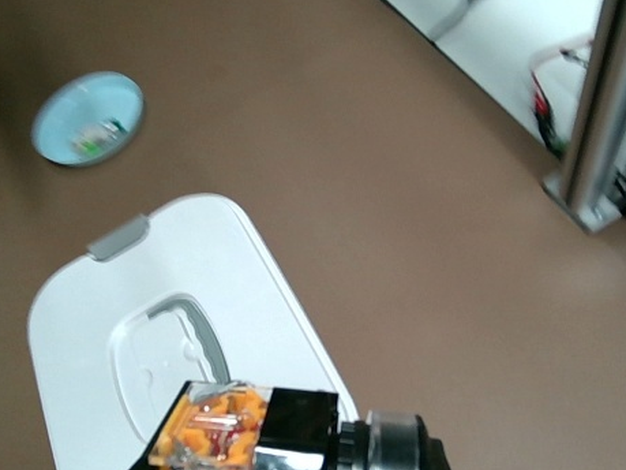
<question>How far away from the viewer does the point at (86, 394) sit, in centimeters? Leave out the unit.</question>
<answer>45.1</answer>
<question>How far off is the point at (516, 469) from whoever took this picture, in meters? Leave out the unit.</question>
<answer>0.470</answer>
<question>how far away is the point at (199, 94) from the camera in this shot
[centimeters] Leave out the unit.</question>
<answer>86.1</answer>
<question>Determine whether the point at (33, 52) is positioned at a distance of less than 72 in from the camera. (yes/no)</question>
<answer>yes</answer>
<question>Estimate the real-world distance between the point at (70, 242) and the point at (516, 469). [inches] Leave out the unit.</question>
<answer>25.5</answer>
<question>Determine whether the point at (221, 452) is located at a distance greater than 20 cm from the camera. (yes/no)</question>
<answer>no</answer>
